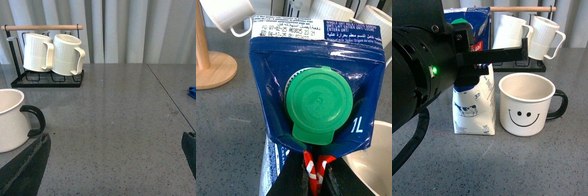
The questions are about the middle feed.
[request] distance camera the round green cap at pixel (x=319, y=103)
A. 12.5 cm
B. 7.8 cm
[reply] B.
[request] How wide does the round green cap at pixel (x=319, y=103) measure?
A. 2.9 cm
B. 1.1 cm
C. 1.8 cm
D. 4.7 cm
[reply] A.
